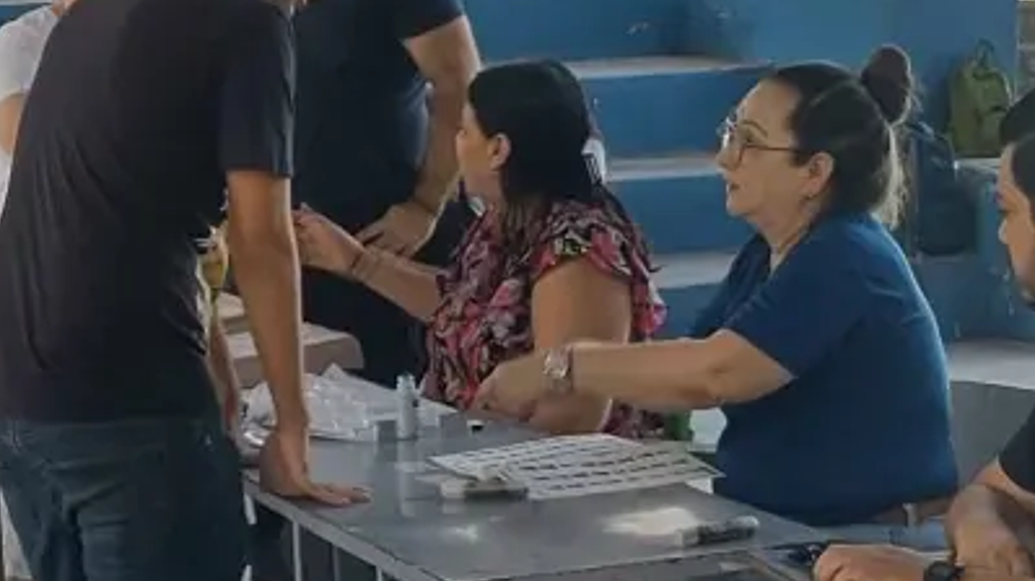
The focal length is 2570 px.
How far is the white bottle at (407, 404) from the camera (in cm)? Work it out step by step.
Edge pixels: (406, 375), (408, 441)
Real span ≈ 9.5 cm
Apparent span = √((408 - 406)² + (441 - 375)²) = 66 px
Depth = focal length × real span / apparent span = 2570 × 9.5 / 66 = 369.9 cm
